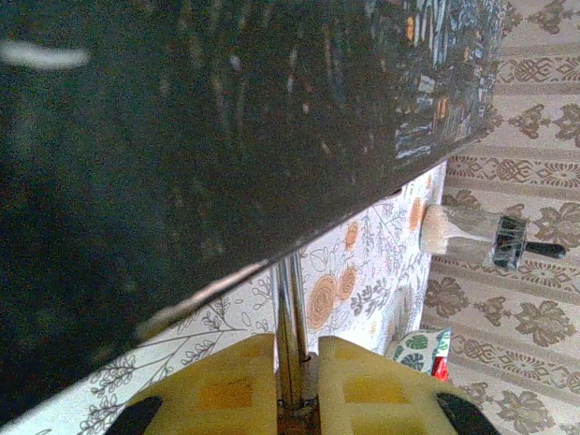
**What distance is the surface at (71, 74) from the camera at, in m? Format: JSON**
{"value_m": 0.032}

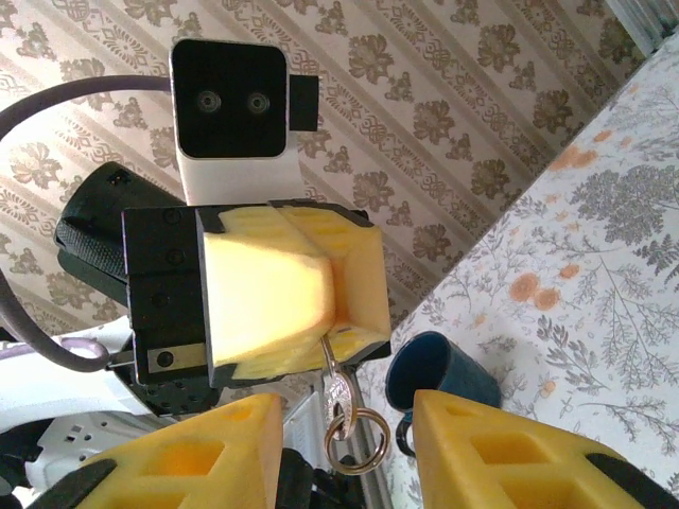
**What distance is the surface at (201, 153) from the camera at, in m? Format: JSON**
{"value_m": 0.158}

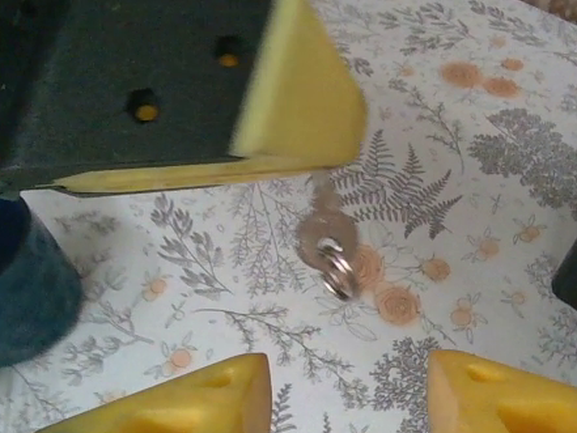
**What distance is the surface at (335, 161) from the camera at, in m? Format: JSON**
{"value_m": 0.109}

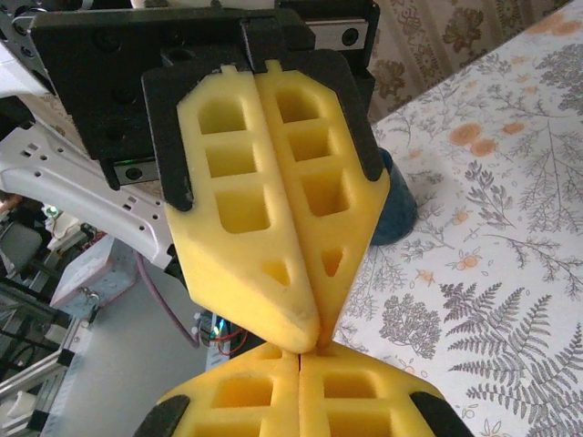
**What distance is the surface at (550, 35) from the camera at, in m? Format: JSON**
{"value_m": 0.481}

